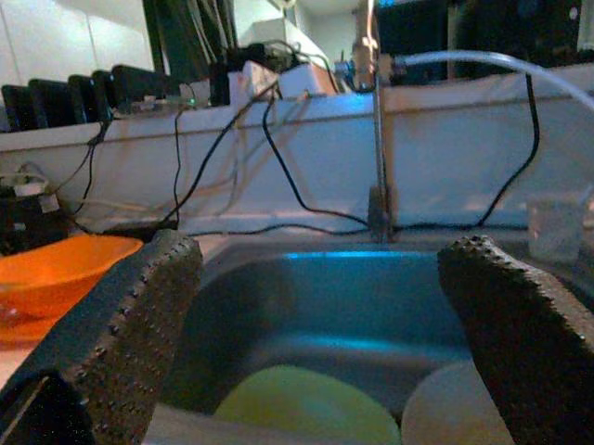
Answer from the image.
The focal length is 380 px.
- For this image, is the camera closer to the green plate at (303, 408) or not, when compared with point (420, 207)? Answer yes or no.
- Yes.
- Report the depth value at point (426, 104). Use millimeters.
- The depth is 543 millimeters.
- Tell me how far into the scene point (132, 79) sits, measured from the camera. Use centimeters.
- It's roughly 75.6 centimeters from the lens.
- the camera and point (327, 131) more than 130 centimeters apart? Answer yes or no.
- No.
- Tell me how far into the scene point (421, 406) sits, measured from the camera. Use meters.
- 0.443 meters, roughly.
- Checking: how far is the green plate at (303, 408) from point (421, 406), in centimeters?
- About 14.9 centimeters apart.
